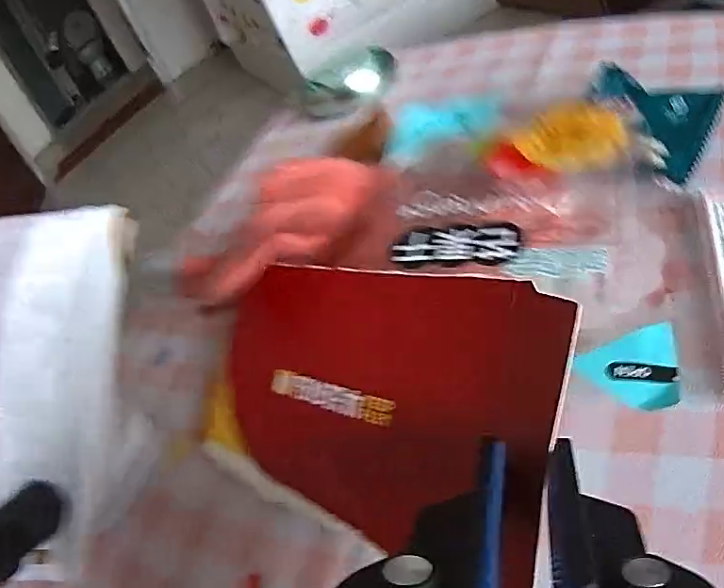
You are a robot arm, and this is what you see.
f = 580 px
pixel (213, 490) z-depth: 0.21 meters.
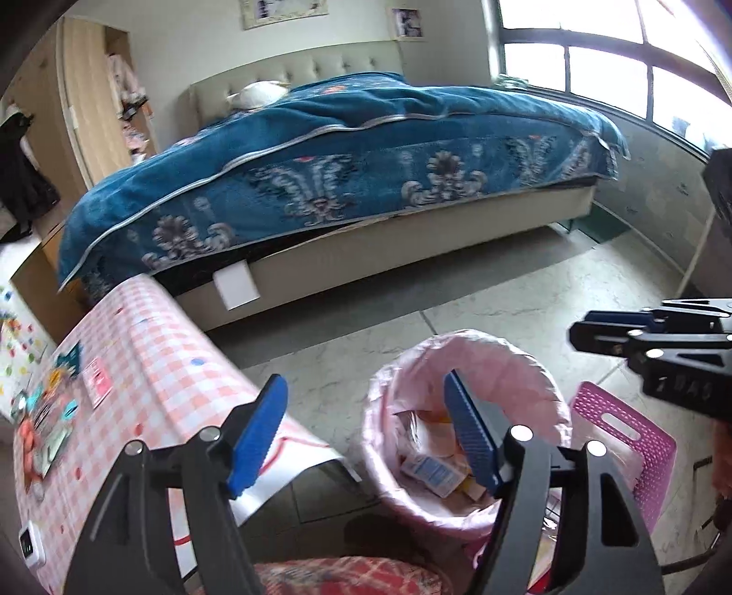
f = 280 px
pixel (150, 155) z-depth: 1.56 meters.
